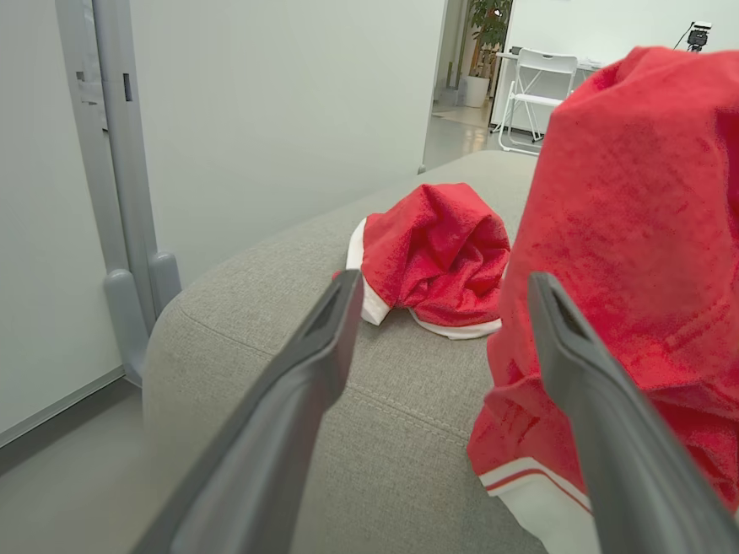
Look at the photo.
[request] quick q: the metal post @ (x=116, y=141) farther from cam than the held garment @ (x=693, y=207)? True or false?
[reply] true
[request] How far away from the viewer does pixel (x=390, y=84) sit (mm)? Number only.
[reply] 1084
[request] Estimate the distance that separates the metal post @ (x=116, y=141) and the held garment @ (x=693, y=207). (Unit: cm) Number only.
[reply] 66.1
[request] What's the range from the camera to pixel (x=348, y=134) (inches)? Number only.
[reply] 39.5
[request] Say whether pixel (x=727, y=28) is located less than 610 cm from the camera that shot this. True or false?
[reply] true
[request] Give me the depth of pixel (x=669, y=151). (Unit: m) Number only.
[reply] 0.124
